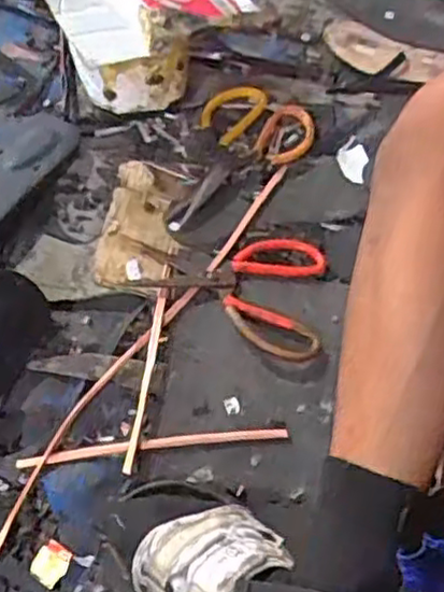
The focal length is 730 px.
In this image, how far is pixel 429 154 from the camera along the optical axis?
17.83 inches

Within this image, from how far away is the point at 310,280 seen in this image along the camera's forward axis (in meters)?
0.722

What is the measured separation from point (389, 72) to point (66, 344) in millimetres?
516

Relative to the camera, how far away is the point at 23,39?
0.849 meters

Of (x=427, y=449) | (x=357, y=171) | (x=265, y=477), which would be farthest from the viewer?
(x=357, y=171)

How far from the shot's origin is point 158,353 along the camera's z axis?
0.645m

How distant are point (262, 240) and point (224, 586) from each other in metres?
0.372

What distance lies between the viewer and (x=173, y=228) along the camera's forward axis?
0.736m

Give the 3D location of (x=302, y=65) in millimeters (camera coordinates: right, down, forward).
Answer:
(90, -267, 896)

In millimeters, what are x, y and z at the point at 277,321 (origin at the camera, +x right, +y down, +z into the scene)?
(49, 24, 673)

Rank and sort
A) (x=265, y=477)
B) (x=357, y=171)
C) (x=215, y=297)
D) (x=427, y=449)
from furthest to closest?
(x=357, y=171), (x=215, y=297), (x=265, y=477), (x=427, y=449)

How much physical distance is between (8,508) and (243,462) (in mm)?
198

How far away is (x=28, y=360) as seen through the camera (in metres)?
0.624

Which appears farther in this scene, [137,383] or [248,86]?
[248,86]

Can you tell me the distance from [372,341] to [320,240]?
1.001 ft

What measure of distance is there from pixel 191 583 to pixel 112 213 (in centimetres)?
38.4

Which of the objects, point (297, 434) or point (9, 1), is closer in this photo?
point (297, 434)

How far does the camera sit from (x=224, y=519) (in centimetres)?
52.1

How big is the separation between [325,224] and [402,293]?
32.8 centimetres

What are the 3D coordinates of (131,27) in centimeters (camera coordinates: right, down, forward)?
(-9.2, -26.5, 74.3)

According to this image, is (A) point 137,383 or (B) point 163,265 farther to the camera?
(B) point 163,265

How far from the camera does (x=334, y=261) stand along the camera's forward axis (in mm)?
744

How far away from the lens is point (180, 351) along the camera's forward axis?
0.647 metres
